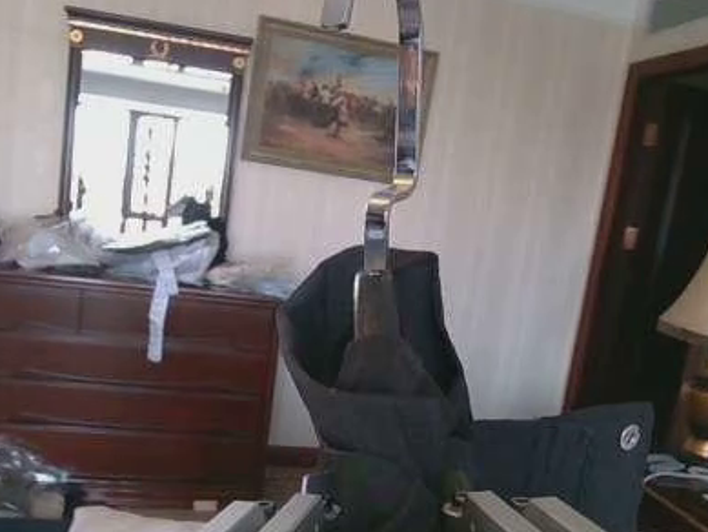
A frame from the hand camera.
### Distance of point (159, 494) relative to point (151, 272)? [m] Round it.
0.9 m.

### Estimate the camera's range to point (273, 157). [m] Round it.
3.3 m.

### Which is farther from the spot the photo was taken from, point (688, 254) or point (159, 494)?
Point (688, 254).

